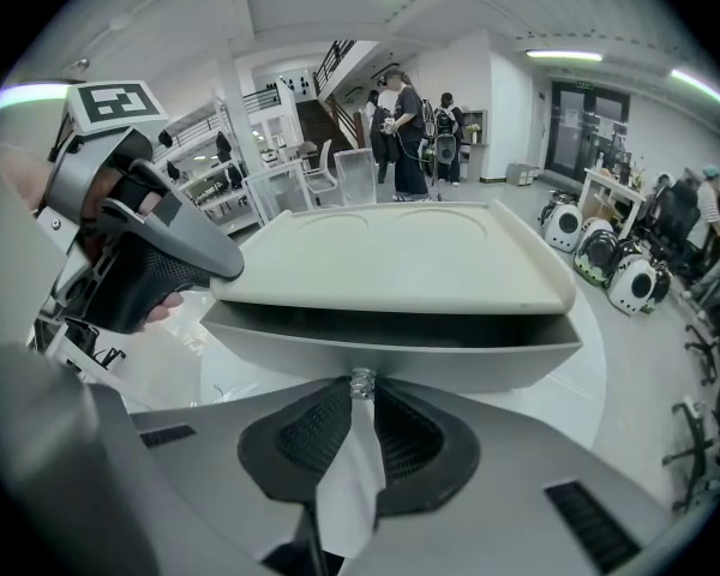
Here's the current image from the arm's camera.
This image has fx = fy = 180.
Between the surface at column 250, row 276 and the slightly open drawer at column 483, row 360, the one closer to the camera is the slightly open drawer at column 483, row 360.
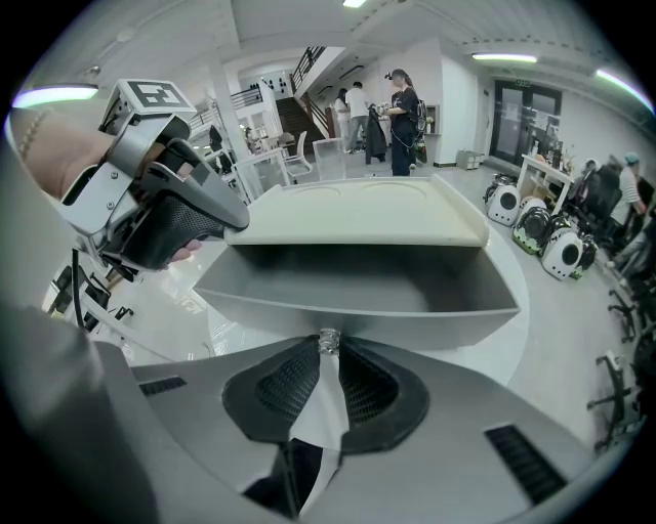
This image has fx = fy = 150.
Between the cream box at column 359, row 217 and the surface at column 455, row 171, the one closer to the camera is the cream box at column 359, row 217.
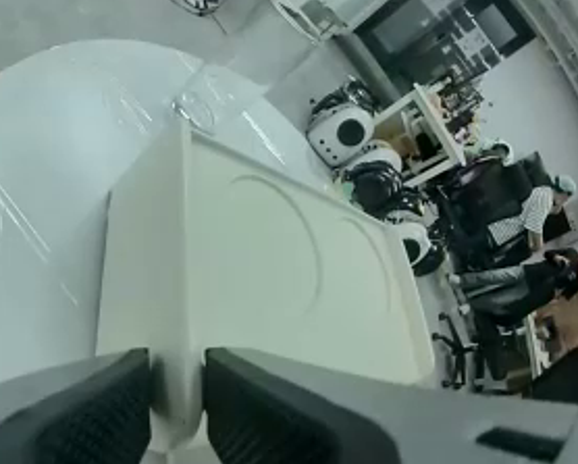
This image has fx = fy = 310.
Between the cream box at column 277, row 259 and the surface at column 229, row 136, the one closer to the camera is the cream box at column 277, row 259.
